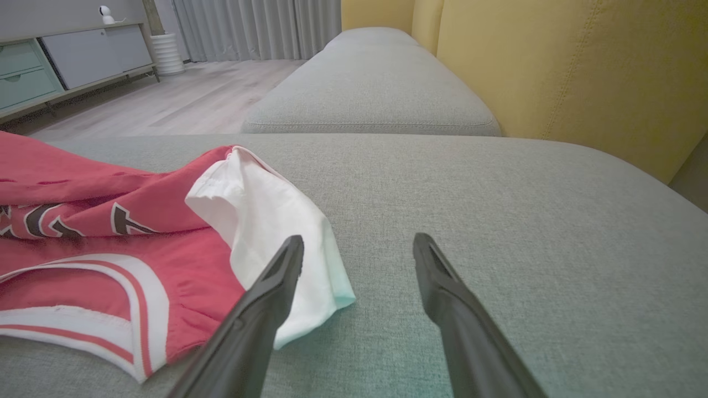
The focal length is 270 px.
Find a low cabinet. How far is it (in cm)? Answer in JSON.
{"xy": [72, 61], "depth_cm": 171.2}
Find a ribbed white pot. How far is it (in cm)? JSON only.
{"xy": [165, 54], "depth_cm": 262.8}
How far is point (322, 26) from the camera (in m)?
3.072
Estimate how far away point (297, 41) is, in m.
3.180
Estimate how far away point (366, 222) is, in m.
0.210
